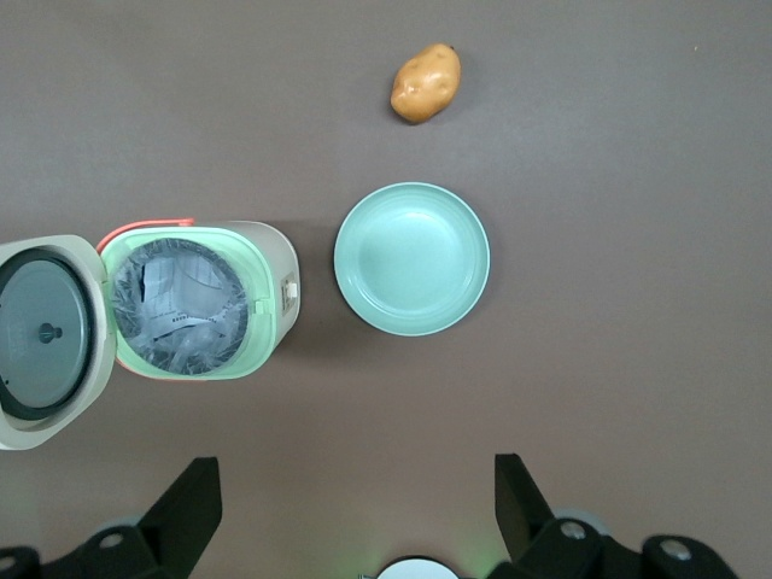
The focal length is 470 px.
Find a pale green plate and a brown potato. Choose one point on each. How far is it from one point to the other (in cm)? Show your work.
Pale green plate: pixel (413, 256), depth ≈ 61.5 cm
Brown potato: pixel (426, 83), depth ≈ 52.5 cm
Gap across the image ≈ 19.0 cm
Depth gap = 61.5 − 52.5 = 9.0 cm
Straight-line distance = √(gap across the image² + depth gap²) = √(19.0² + 9.0²) = 21.0 cm
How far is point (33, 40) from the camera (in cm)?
58.8
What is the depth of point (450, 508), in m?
0.701
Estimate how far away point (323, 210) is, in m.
0.615
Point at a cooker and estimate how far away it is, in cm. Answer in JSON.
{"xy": [199, 300], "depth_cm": 45.9}
